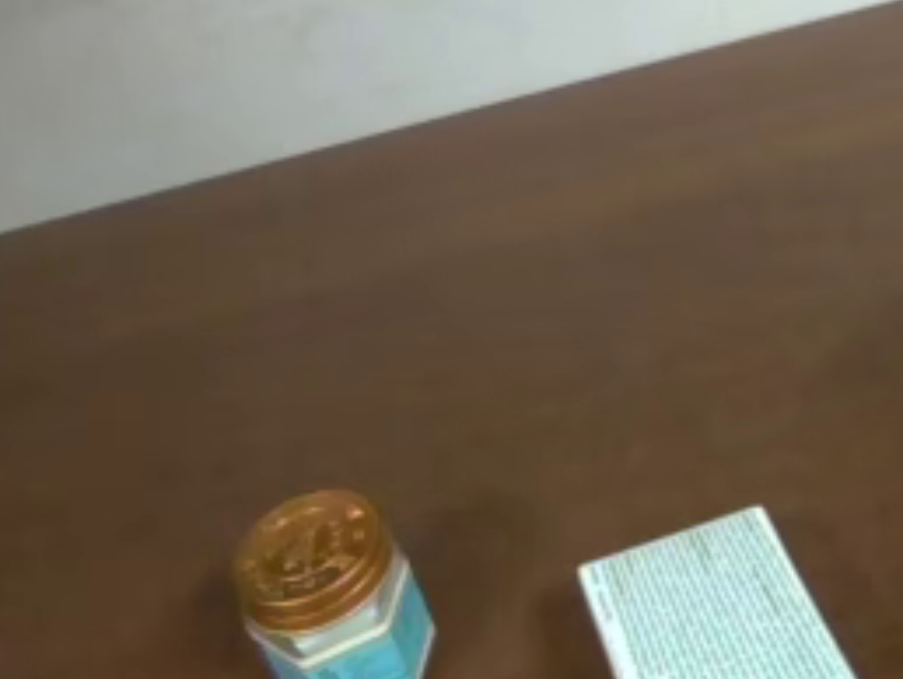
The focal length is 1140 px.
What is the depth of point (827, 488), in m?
0.332
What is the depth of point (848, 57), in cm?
57.4
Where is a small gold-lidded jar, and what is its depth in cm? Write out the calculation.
Location: (320, 572)
Edges: (260, 644), (407, 571)
Size in pixels = √((407 - 260)² + (644 - 571)²) = 164 px
Real size ≈ 4.0 cm
Depth = focal length · real size / size in pixels = 1140 · 4.0 / 164 = 27.8 cm
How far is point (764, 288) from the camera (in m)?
0.424
